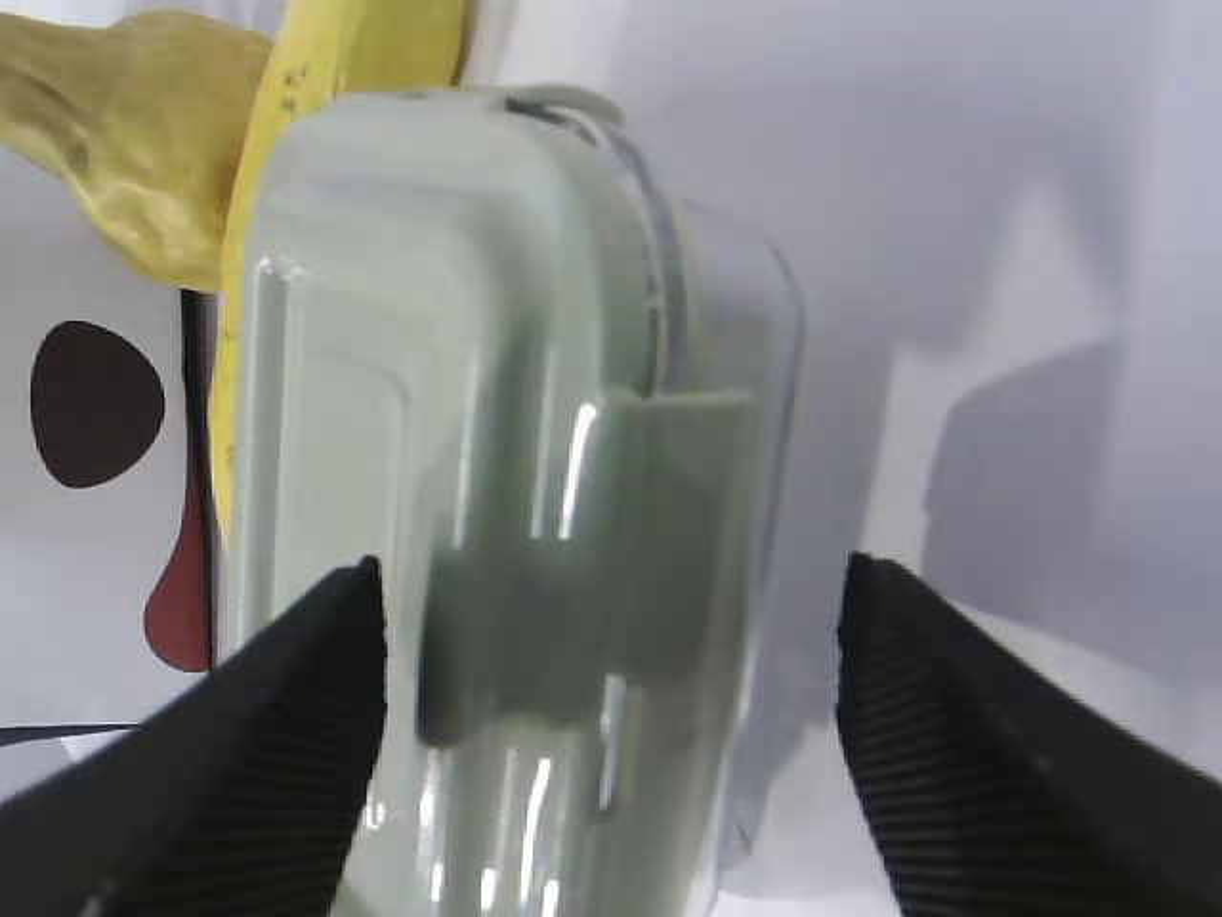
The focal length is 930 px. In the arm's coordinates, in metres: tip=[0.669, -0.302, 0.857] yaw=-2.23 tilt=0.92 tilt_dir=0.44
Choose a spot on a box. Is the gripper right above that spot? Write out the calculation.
Box: pixel (518, 480)
Spot straight below the gripper: (606, 620)
Error right in the picture: about -0.001 m
Error up in the picture: about 0.019 m
Picture right, in the arm's axes = (cos(yaw), sin(yaw)) = (cos(-2.23), sin(-2.23)) = (-0.612, -0.790)
Picture up, in the arm's axes = (-sin(yaw), cos(yaw)) = (0.790, -0.612)
Move = error right * picture right + error up * picture up = -0.001 * (-0.612, -0.790) + 0.019 * (0.790, -0.612) = (0.016, -0.011) m
Target = tip + move = (0.669, -0.302) + (0.016, -0.011) = (0.685, -0.313) m
Distance to move = sqrt(0.016^2 + (-0.011)^2) = 0.019 m
Lined up (within 0.02 m)? 0.019 < 0.02, so yes
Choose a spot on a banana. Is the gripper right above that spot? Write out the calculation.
Banana: pixel (365, 58)
Spot straight below the gripper: (606, 620)
Error right in the picture: about -0.097 m
Error up in the picture: about 0.098 m
Picture right, in the arm's axes = (cos(yaw), sin(yaw)) = (cos(-2.23), sin(-2.23)) = (-0.612, -0.790)
Picture up, in the arm's axes = (-sin(yaw), cos(yaw)) = (0.790, -0.612)
Move = error right * picture right + error up * picture up = -0.097 * (-0.612, -0.790) + 0.098 * (0.790, -0.612) = (0.137, 0.017) m
Target = tip + move = (0.669, -0.302) + (0.137, 0.017) = (0.806, -0.285) m
Distance to move = sqrt(0.137^2 + 0.017^2) = 0.138 m
Lined up (within 0.02 m)? 0.138 >= 0.02, so no
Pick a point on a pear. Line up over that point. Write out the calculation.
Pear: pixel (115, 144)
Spot straight below the gripper: (606, 620)
Error right in the picture: about -0.170 m
Error up in the picture: about 0.089 m
Picture right, in the arm's axes = (cos(yaw), sin(yaw)) = (cos(-2.23), sin(-2.23)) = (-0.612, -0.790)
Picture up, in the arm's axes = (-sin(yaw), cos(yaw)) = (0.790, -0.612)
Move = error right * picture right + error up * picture up = -0.170 * (-0.612, -0.790) + 0.089 * (0.790, -0.612) = (0.174, 0.080) m
Target = tip + move = (0.669, -0.302) + (0.174, 0.080) = (0.843, -0.222) m
Distance to move = sqrt(0.174^2 + 0.080^2) = 0.192 m
Lined up before the move (within 0.02 m)? 0.192 >= 0.02, so no
